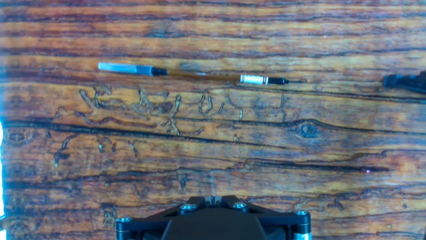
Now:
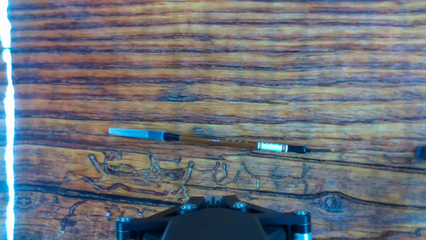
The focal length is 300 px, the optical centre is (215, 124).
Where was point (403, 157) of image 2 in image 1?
[372, 86]
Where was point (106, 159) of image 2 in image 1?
[97, 94]
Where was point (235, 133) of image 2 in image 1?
[220, 68]
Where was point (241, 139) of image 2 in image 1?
[226, 73]
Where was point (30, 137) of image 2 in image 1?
[21, 74]
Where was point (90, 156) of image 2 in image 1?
[80, 91]
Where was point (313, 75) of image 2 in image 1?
[292, 11]
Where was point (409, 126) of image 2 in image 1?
[378, 58]
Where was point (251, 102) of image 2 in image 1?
[235, 37]
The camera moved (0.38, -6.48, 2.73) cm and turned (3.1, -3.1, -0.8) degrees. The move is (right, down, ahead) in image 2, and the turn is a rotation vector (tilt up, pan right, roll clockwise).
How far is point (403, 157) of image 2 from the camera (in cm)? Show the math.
In image 1: (372, 86)
Lens distortion: small
Without the rotation = (372, 86) rotated by (-3.1, 3.1, 0.8) degrees = (393, 104)
Disparity in y = 104 - 157 = -53 px
Pixels from centre = 104 - 124 = -20 px
Depth = (focal length * move down - pixels from centre * move ahead) / disparity = (300 * (-6.48) - (-20) * 2.73) / (-53) = (-1944 - (-54.6)) / (-53) = -1889.4 / (-53) = 35.6 cm
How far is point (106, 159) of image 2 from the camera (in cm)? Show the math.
In image 1: (97, 94)
Lens distortion: small
Without the rotation = (97, 94) rotated by (-3.1, 3.1, 0.8) degrees = (116, 109)
Disparity in y = 109 - 159 = -50 px
Pixels from centre = 109 - 124 = -15 px
Depth = (focal length * move down - pixels from centre * move ahead) / disparity = (300 * (-6.48) - (-15) * 2.73) / (-50) = (-1944 - (-40.95)) / (-50) = -1903.05 / (-50) = 38.1 cm
